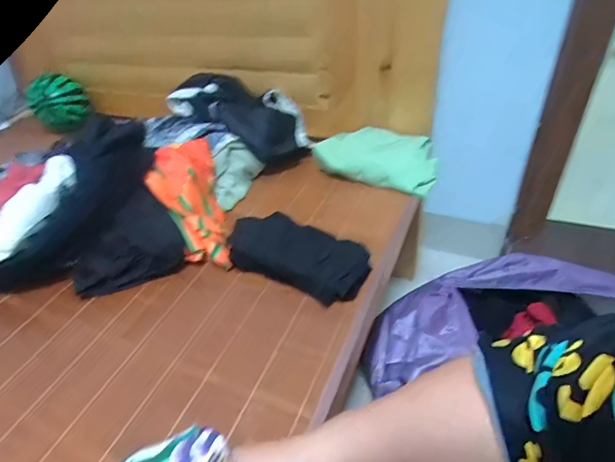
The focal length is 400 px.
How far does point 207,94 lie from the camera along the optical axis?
924 mm

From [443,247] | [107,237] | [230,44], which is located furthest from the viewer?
[443,247]

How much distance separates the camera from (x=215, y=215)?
0.68 metres

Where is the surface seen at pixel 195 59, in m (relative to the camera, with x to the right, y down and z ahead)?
(-0.314, -0.478, 1.124)

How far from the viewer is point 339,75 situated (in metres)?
0.91

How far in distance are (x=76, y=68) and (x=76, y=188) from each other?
831 millimetres

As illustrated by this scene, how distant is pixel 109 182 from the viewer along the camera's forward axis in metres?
0.62

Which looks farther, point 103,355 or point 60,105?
point 60,105

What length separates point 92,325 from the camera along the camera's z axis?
22.17 inches

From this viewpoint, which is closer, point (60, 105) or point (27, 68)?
point (60, 105)

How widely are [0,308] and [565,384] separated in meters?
0.74

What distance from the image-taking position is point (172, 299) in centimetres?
59.0

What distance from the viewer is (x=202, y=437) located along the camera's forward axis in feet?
0.93

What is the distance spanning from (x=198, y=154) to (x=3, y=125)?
98.1cm

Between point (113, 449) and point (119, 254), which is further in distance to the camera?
point (119, 254)

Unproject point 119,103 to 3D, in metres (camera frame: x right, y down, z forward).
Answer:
(-0.585, -0.397, 1.251)

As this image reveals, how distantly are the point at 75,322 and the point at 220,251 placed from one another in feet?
0.73

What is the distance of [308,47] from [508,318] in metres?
0.72

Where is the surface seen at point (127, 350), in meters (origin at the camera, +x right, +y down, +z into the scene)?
(-0.237, 0.157, 0.532)

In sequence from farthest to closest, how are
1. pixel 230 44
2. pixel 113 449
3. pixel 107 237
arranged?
pixel 230 44, pixel 107 237, pixel 113 449

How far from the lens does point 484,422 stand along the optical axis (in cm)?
29.7

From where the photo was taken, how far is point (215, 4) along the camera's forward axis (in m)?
1.00

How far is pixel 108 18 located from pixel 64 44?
17.6 cm
